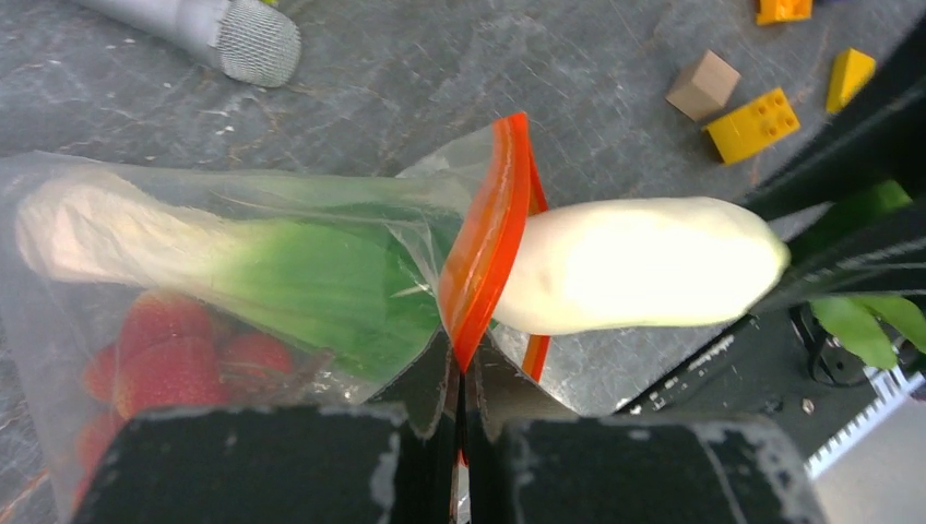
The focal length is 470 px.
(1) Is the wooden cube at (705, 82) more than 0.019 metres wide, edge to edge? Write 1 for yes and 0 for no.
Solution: 1
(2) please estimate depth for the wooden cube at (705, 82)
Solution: 12.8 inches
